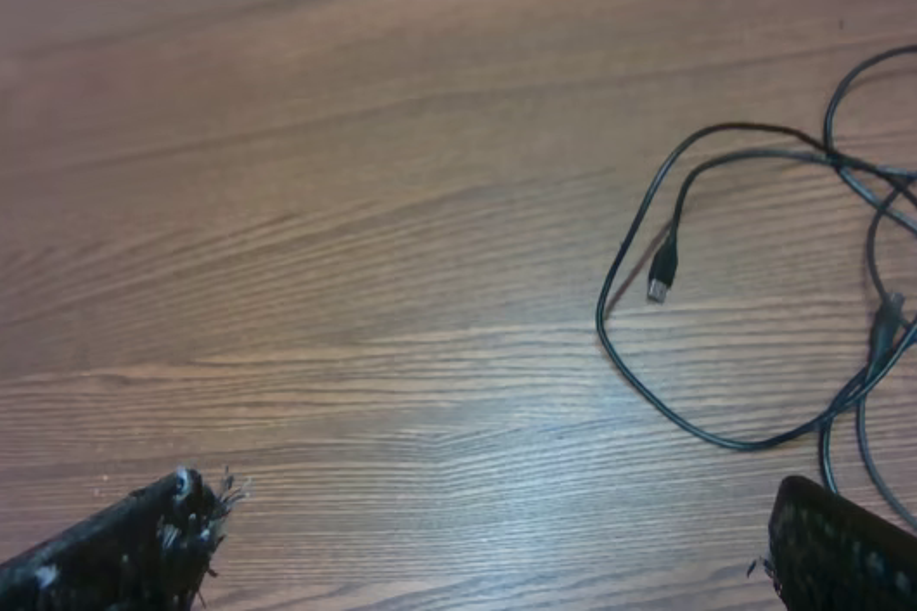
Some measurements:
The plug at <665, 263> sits 12.9 inches from the gripper's fingertips.
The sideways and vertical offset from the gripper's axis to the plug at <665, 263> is 4.5 inches right and 2.8 inches down.
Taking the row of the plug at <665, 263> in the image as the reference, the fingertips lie below it.
